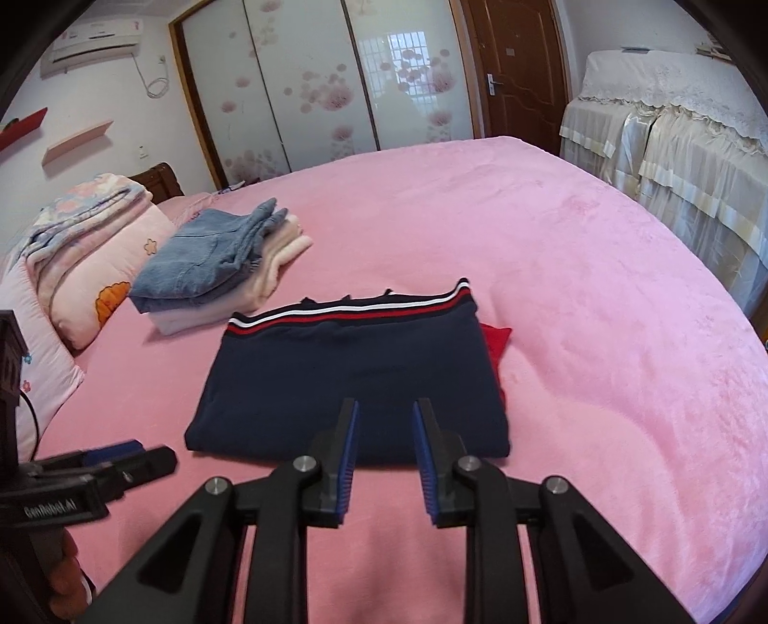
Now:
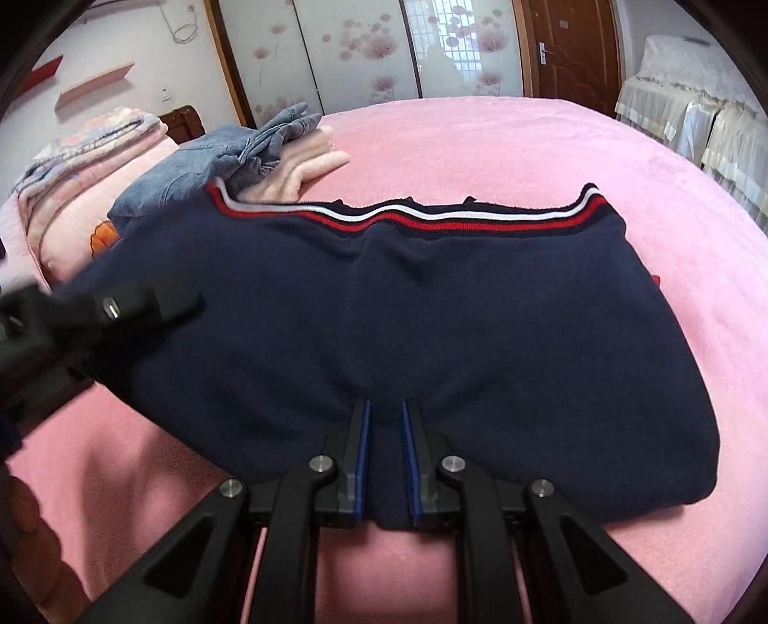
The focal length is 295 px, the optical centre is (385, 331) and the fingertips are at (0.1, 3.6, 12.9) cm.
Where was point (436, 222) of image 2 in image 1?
[364, 312]
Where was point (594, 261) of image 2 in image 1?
[455, 333]
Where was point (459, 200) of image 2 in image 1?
[380, 293]
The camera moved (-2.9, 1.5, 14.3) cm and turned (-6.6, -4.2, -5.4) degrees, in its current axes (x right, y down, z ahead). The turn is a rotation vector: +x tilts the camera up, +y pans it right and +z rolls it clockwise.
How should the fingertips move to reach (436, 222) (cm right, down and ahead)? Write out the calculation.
Match in image 1: (364, 312)
Lens distortion: too large to triangulate
Estimated depth ≈ 17.7 cm
Right of the camera ≈ 3.2 cm
Down from the camera ≈ -7.0 cm
From the fingertips = (right, down, depth) - fingertips = (3.2, -7.0, 17.7) - (0.1, 3.6, 12.9) = (3.1, -10.6, 4.8) cm
Between the fingers? no
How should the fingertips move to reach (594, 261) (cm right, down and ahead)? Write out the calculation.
Match in image 1: (455, 333)
Lens distortion: too large to triangulate
Estimated depth ≈ 12.4 cm
Right of the camera ≈ 11.0 cm
Down from the camera ≈ -3.7 cm
From the fingertips = (right, down, depth) - fingertips = (11.0, -3.7, 12.4) - (0.1, 3.6, 12.9) = (10.9, -7.3, -0.5) cm
Between the fingers? no
